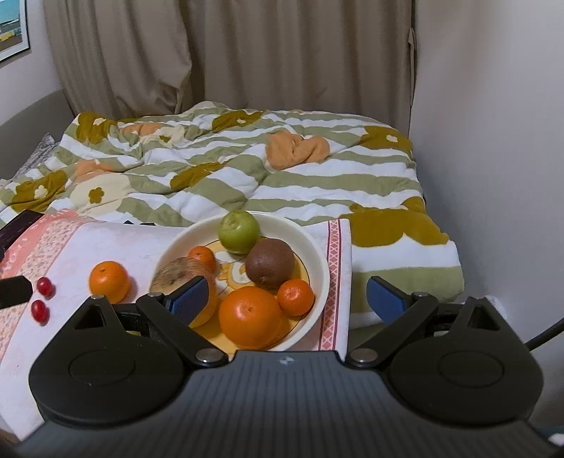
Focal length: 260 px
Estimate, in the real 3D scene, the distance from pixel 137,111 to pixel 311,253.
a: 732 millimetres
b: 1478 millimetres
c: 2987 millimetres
b
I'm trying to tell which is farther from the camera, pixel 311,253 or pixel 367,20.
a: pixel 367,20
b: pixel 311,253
a
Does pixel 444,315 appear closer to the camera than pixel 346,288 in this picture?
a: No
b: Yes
b
